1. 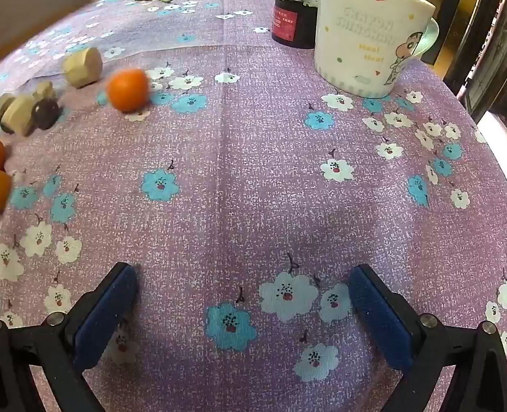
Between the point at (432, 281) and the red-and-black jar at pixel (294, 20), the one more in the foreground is the point at (432, 281).
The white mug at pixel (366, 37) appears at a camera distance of 5.5 inches.
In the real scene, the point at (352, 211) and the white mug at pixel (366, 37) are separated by 5.0 inches, point to point.
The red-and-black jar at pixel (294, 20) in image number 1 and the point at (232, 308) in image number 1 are 10.1 inches apart.
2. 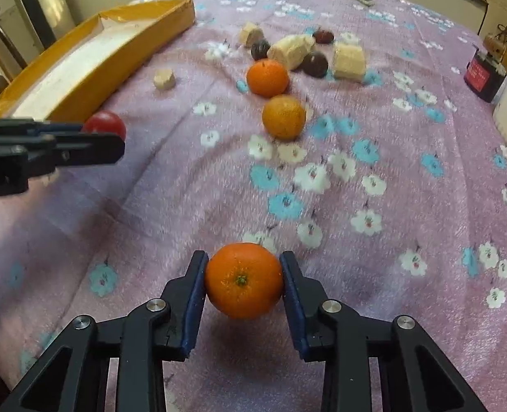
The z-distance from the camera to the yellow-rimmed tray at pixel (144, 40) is 9.0 inches.
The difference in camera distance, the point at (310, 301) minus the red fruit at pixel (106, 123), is -1.6 inches.
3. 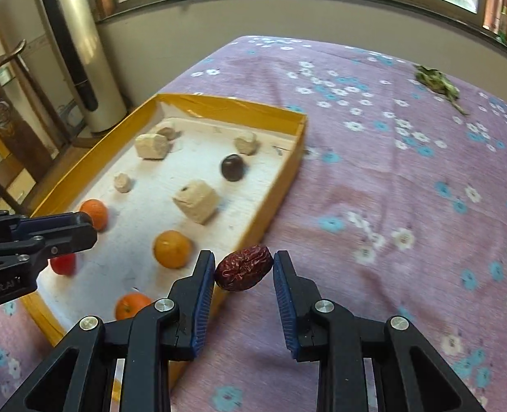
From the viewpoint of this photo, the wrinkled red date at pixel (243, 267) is 4.6 inches away.
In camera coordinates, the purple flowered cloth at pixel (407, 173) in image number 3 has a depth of 9.8 inches.
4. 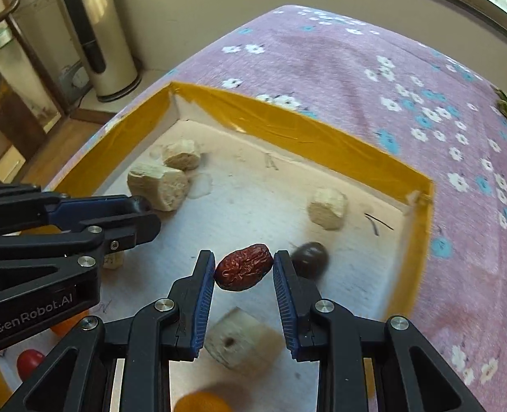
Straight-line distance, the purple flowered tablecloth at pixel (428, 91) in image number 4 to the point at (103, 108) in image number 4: 72.1 inches.
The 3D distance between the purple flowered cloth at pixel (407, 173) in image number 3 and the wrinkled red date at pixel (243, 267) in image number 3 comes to 9.2 inches.
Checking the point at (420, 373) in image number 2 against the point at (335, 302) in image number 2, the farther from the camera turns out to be the point at (335, 302) in image number 2.
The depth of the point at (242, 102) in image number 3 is 11.4 inches.
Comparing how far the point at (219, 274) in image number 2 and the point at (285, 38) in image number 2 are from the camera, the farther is the point at (285, 38) in image number 2.
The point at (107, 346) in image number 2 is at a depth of 2.5 inches.
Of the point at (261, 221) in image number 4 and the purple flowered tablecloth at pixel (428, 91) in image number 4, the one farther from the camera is the purple flowered tablecloth at pixel (428, 91) in image number 4.
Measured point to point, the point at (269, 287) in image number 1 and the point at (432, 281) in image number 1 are 3.7 inches apart.
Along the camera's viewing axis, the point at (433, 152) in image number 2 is 6.8 inches out.
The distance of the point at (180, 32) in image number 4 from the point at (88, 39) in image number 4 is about 23.7 inches.
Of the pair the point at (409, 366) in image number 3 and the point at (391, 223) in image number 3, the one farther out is the point at (391, 223) in image number 3.
